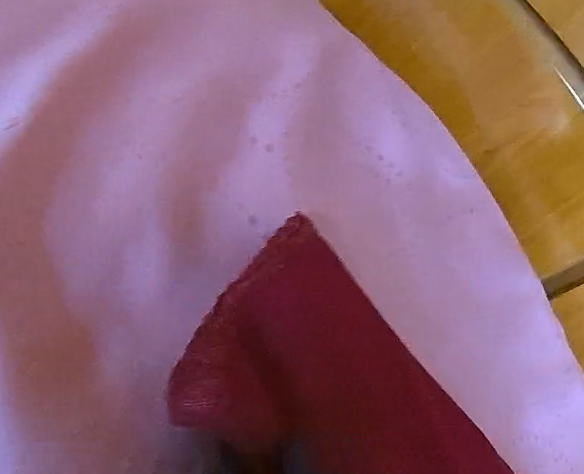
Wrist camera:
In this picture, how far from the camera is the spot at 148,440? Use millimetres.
Roughly 112 mm.
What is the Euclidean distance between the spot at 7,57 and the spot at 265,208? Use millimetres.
Roughly 131 mm.
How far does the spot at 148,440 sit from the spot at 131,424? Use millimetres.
Roughly 7 mm.
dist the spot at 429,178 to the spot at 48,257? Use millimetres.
Roughly 216 mm.
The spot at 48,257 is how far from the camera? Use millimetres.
Roughly 123 mm.
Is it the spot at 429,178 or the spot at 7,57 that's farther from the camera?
The spot at 429,178.
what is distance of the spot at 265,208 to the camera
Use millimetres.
Roughly 182 mm.
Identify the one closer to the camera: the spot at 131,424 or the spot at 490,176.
The spot at 131,424.
